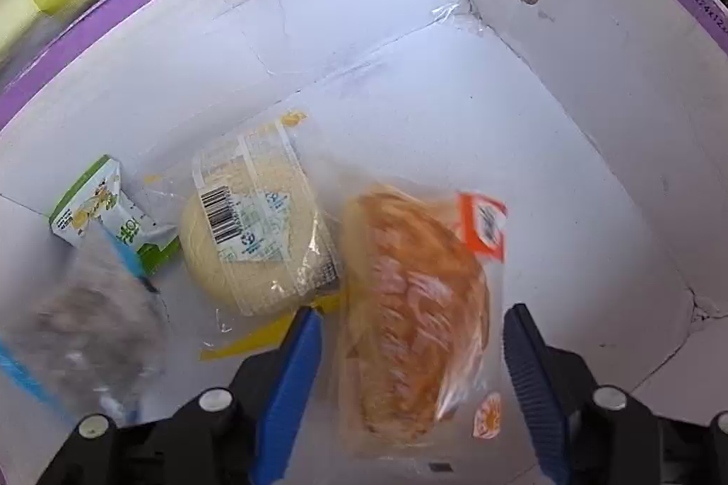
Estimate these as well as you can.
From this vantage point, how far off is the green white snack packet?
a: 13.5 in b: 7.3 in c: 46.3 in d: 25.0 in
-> b
